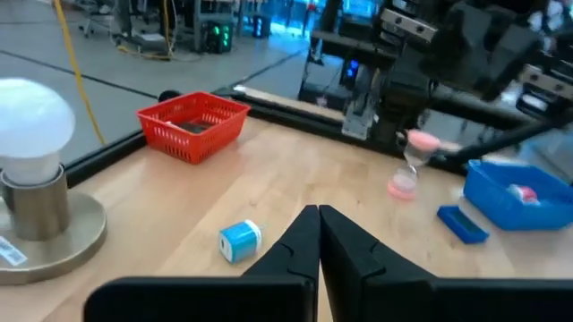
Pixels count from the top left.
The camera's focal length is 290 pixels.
Q1. To correct an aim that landed on the bulb when the toppled hourglass was the target, which way in the image should it move, left or right?
A1. right

Q2. Which is horizontally closer to the right edge of the image, the bulb or the toppled hourglass?
A2. the toppled hourglass

Q3. If the two objects were slid sideways until they lined up along the camera's line of sight, which would be blocked from view, the toppled hourglass or the bulb?
A3. the toppled hourglass

Q4. Would the toppled hourglass need a longer hook than the bulb to pull it in to the camera?
A4. yes

